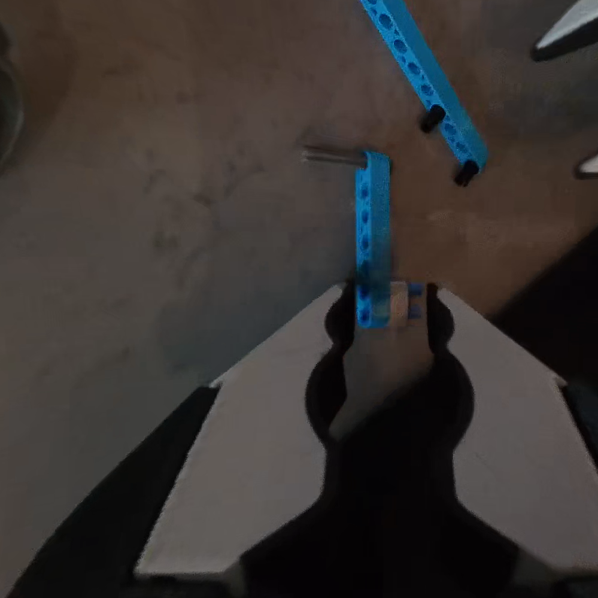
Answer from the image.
Prompt: quick q: point (x=590, y=570) under 3 inches from the cam?
Response: yes

Prompt: checking depth order, point (x=272, y=29) or point (x=595, y=62) nearer the camera?
Response: point (x=272, y=29)

Prompt: How far away does point (x=63, y=238) sit from the point where this was shot?
Response: approx. 4.8 inches

Prompt: From the camera, how far is point (x=179, y=266)?
Response: approx. 5.2 inches

Prompt: Let me check the distance from point (x=63, y=238) to point (x=590, y=570).
Response: approx. 4.7 inches

